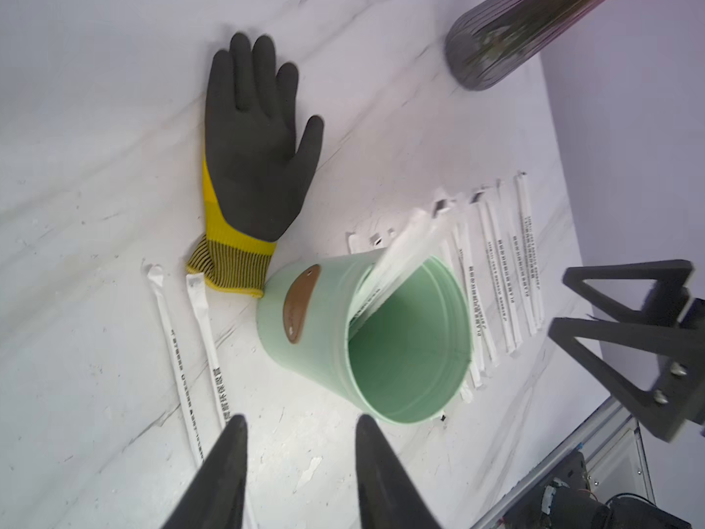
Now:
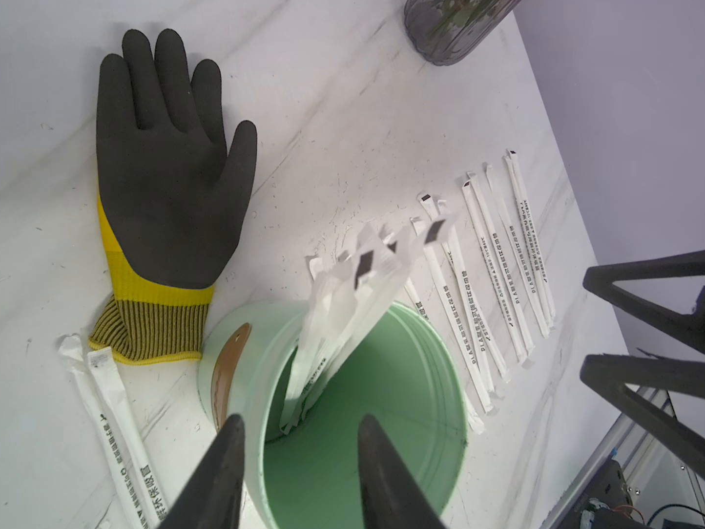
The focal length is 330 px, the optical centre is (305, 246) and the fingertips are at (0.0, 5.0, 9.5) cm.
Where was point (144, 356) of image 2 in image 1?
[224, 285]
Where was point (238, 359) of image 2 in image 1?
[314, 285]
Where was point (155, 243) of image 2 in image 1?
[241, 200]
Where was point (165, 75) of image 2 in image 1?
[259, 71]
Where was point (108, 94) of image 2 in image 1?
[216, 80]
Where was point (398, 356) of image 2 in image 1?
[422, 304]
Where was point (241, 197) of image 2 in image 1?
[307, 175]
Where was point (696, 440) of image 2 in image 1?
[619, 378]
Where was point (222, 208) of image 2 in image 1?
[291, 182]
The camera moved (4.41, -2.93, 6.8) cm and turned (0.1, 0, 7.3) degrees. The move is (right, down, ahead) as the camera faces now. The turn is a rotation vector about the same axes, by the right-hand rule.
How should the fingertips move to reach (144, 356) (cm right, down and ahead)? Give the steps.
Same point in image 1: (224, 285)
Lens distortion: small
Corrected for the turn = (224, 285) rotated by (-0.1, 0, -7.3) degrees = (230, 296)
Parallax in x = 230 − 144 = 86 px
Pixels from centre = 230 − 305 = -75 px
Depth = (focal length × move right − pixels from centre × move ahead) / parallax = (330 × 4.41 − (-75) × 6.8) / 86 = (1455.3 − (-510)) / 86 = 1965.3 / 86 = 22.9 cm
Right of the camera ≈ -11.2 cm
Down from the camera ≈ 7.2 cm
From the fingertips = (right, down, depth) − fingertips = (-11.2, 7.2, 22.9) − (0.0, 5.0, 9.5) = (-11.2, 2.2, 13.4) cm
If I closed now, would that point be between the fingertips? no
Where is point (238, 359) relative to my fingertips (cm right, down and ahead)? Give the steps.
Same point in image 1: (314, 285)
Lens distortion: small
Corrected for the turn = (314, 285) rotated by (-0.1, 0, -7.3) degrees = (319, 284)
Parallax in x = 319 − 238 = 81 px
Pixels from centre = 319 − 305 = 14 px
Depth = (focal length × move right − pixels from centre × move ahead) / parallax = (330 × 4.41 − 14 × 6.8) / 81 = (1455.3 − 95.2) / 81 = 1360.1 / 81 = 16.8 cm
Right of the camera ≈ -3.5 cm
Down from the camera ≈ 5.4 cm
From the fingertips = (right, down, depth) − fingertips = (-3.5, 5.4, 16.8) − (0.0, 5.0, 9.5) = (-3.5, 0.4, 7.3) cm
If I closed now, would that point be between the fingertips? no
